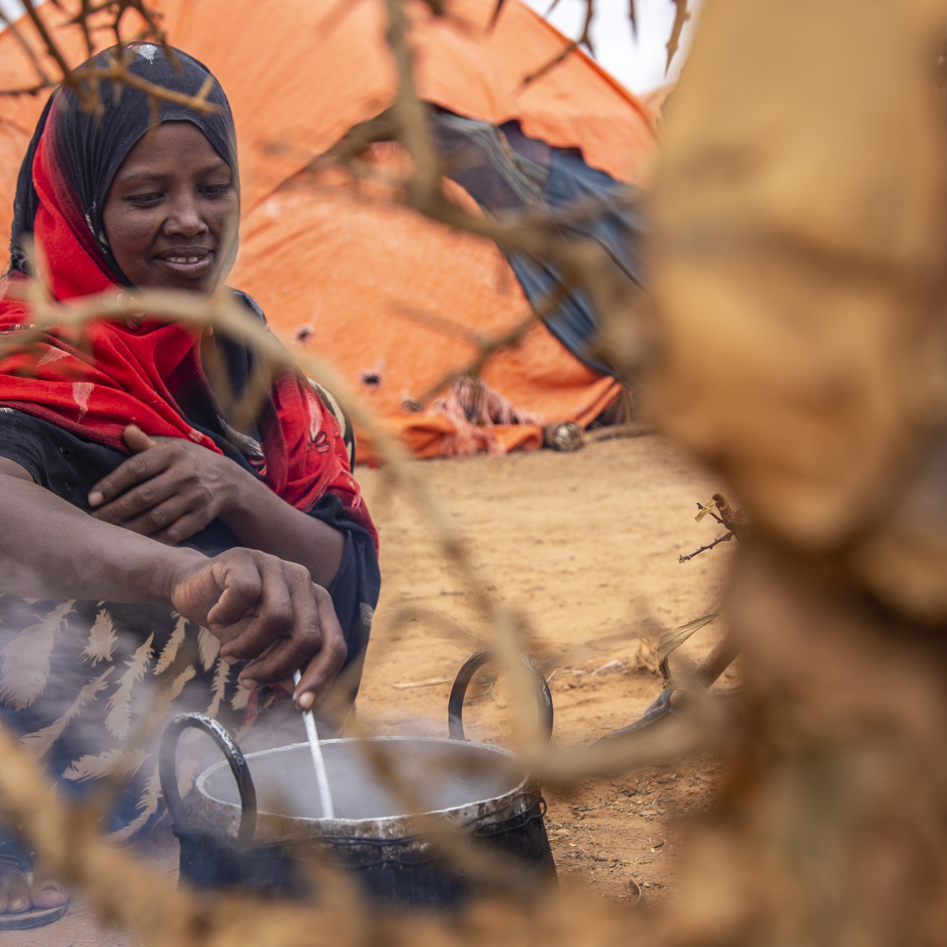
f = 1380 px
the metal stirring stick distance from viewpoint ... 143 cm
